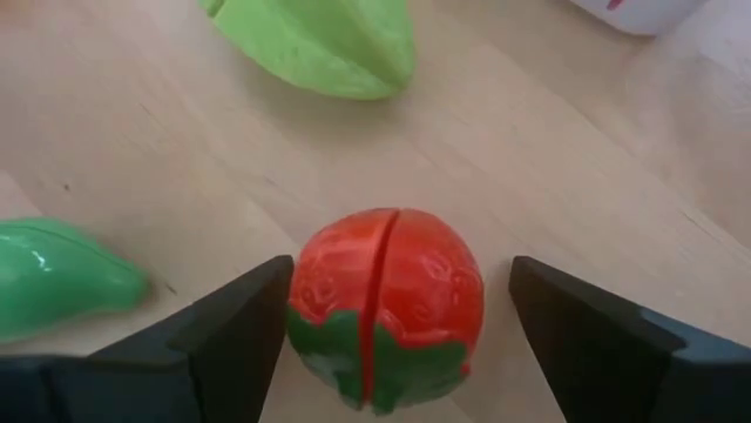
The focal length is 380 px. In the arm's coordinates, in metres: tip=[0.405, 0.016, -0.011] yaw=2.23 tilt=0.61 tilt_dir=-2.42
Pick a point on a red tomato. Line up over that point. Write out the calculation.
Red tomato: at (381, 308)
Going straight down, the gripper lands at: (410, 273)
Gap right in the picture ≈ -0.007 m
Gap up in the picture ≈ -0.009 m
Picture right, in the arm's axes = (cos(yaw), sin(yaw)) = (cos(2.23), sin(2.23)) = (-0.612, 0.790)
Picture up, in the arm's axes = (-sin(yaw), cos(yaw)) = (-0.790, -0.612)
Move = gap right * picture right + gap up * picture up = -0.007 * (-0.612, 0.790) + (-0.009) * (-0.790, -0.612) = (0.011, 0.000) m
Target = tip + move = (0.405, 0.016) + (0.011, 0.000) = (0.416, 0.016) m
Length of the move = sqrt(0.011^2 + 0.000^2) = 0.011 m
Lined up before the move (within 0.02 m)? 0.011 < 0.02, so yes
